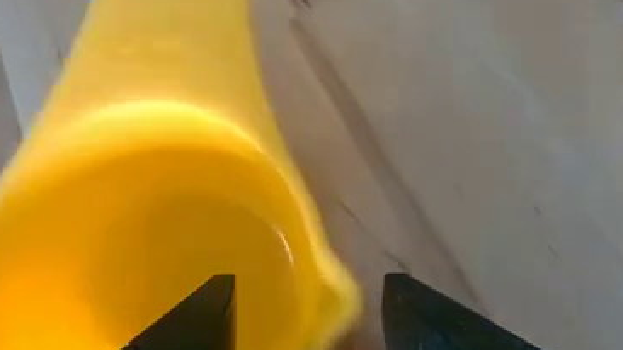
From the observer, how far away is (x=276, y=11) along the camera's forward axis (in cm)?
16.7

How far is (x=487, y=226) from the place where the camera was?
13.2 centimetres

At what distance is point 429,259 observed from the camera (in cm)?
13.2

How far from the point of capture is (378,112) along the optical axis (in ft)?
0.486

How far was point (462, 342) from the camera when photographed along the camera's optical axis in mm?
77

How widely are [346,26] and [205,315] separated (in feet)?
0.340

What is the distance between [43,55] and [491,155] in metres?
0.144

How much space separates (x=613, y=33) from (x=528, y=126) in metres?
0.032

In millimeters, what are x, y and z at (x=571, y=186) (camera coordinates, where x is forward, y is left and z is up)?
(132, -59, -3)

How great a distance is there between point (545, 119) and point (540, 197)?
0.79 inches

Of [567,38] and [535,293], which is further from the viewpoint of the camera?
[567,38]

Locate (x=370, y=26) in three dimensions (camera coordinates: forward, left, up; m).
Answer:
(0.159, -0.016, 0.041)

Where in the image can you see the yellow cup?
(126, 269)

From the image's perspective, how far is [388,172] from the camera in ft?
0.464

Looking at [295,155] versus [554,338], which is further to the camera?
[295,155]

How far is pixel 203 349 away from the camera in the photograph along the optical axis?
0.235 feet

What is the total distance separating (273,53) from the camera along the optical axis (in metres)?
0.162

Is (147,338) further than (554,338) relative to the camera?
No
